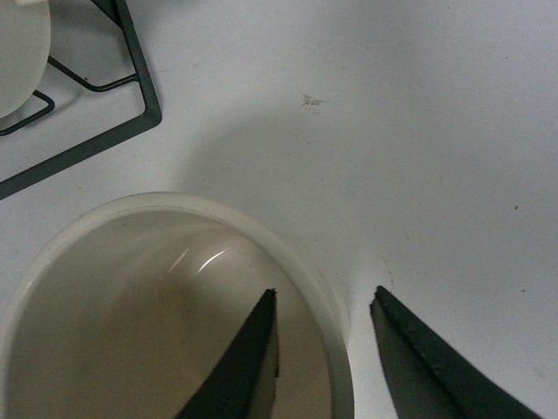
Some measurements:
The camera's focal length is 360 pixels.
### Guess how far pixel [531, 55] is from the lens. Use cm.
15.6 centimetres or so.

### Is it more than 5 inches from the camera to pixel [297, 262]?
No

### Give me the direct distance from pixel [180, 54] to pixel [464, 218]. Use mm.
Close to 167 millimetres.

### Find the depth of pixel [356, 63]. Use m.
Looks like 0.173 metres.

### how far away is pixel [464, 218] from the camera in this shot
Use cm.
Its depth is about 15.4 centimetres.

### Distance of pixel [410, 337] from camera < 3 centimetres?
No

